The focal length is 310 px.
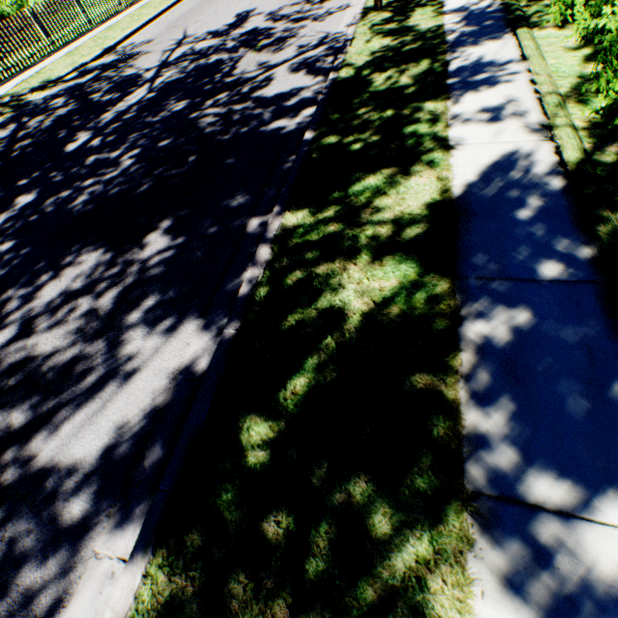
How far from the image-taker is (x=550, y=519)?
181 cm

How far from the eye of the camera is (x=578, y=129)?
154 inches

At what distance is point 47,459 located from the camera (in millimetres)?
2691

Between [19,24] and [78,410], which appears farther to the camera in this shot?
[19,24]

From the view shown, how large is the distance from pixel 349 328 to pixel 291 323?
547 millimetres

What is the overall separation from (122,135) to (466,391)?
775 centimetres

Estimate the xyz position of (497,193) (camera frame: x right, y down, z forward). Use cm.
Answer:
(207, -127, 339)

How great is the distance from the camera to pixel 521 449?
203cm

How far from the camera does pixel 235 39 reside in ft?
29.3

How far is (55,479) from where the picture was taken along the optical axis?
8.46ft

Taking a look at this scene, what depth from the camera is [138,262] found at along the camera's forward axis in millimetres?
3992

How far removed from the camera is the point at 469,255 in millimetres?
2984

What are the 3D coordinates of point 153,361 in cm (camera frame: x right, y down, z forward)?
(-155, 52, 308)

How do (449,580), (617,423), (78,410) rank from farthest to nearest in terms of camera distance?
(78,410) > (617,423) > (449,580)

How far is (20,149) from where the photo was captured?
22.8ft

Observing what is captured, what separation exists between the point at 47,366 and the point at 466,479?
13.2 feet

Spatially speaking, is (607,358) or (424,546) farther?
(607,358)

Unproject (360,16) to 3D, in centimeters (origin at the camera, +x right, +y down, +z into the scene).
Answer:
(129, -729, 771)

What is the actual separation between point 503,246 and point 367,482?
2469mm

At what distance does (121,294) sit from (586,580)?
14.9 ft

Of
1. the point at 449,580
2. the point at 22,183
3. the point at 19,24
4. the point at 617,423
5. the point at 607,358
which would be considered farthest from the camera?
the point at 19,24

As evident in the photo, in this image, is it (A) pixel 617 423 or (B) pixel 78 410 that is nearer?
(A) pixel 617 423

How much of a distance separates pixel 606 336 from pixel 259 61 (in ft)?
28.9
